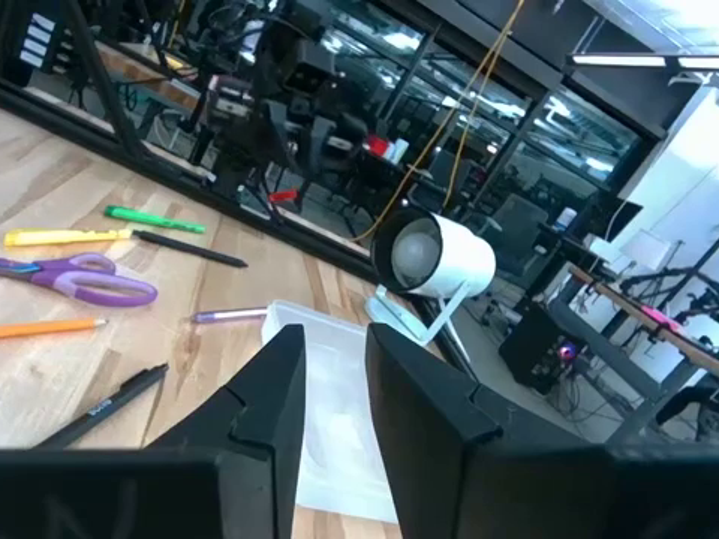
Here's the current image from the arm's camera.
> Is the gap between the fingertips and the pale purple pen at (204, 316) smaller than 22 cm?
No.
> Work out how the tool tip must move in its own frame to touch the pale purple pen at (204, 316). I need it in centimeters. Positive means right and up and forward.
(-10.2, -14.6, 31.3)
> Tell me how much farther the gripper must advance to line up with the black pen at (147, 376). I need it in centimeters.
19.5
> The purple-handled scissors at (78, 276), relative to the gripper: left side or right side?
left
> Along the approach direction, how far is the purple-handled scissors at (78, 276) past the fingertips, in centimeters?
27.4
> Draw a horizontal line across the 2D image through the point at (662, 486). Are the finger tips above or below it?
Above.
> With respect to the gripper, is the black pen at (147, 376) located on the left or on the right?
left
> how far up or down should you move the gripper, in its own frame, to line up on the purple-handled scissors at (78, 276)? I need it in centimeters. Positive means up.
-9.0
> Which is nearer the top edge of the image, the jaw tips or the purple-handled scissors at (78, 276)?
The purple-handled scissors at (78, 276).
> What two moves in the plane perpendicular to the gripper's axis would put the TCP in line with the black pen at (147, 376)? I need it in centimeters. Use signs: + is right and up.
(-11.9, -13.4)
